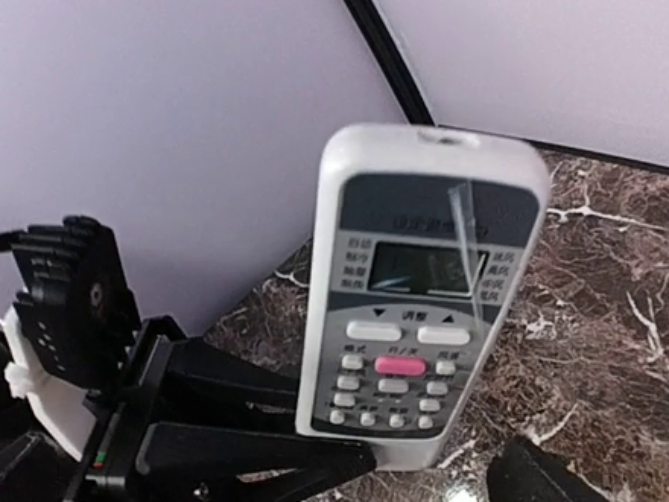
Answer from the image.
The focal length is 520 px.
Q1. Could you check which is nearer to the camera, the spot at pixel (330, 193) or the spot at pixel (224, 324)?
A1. The spot at pixel (330, 193).

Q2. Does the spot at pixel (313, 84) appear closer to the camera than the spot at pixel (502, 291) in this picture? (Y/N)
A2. N.

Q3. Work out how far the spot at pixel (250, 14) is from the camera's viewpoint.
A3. 0.685 m.

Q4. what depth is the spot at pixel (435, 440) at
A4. 0.167 m.

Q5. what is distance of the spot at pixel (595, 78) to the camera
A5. 0.545 m.

